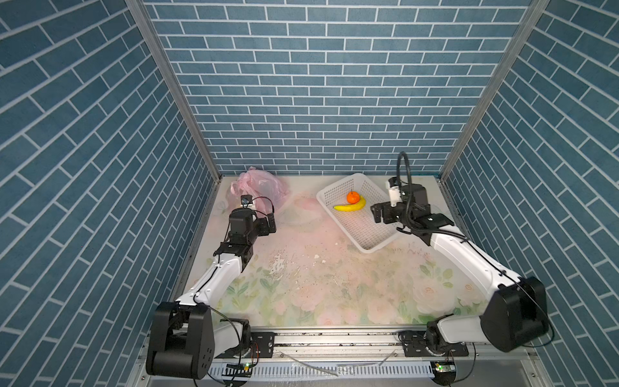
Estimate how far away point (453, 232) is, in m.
0.560
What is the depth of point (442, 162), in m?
1.227
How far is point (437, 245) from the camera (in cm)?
57.8
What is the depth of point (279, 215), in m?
1.084
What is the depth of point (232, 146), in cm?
113.8
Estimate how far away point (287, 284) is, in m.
0.882
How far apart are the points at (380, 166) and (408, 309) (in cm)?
69.1
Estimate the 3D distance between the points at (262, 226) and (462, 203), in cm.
93.5
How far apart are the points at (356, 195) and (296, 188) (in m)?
0.307
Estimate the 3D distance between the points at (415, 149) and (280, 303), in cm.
91.7
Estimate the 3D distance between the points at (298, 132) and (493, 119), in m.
0.794
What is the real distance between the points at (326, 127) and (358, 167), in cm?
30.0
